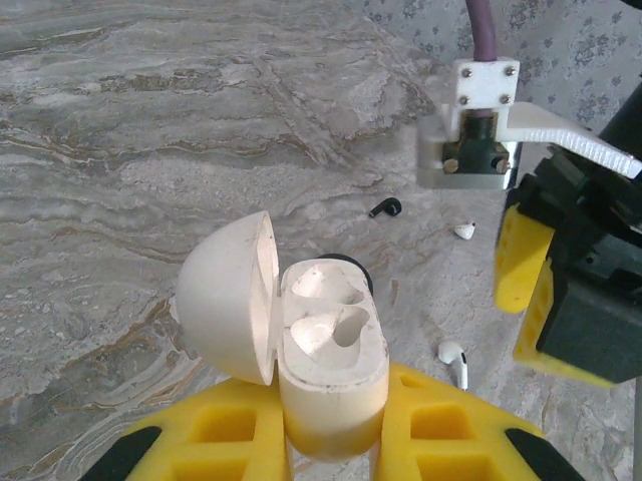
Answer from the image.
The estimated depth of the charging case located at (333, 370) from the camera is 6.8 cm.
Looking at the white short-stemmed earbud located at (453, 361) and the veined marble table located at (150, 151), the camera sits closer to the white short-stemmed earbud.
The distance between the lens and pixel (410, 57) is 60.8 cm.
Seen from the camera, pixel (39, 63) lies at a depth of 34.0 cm.
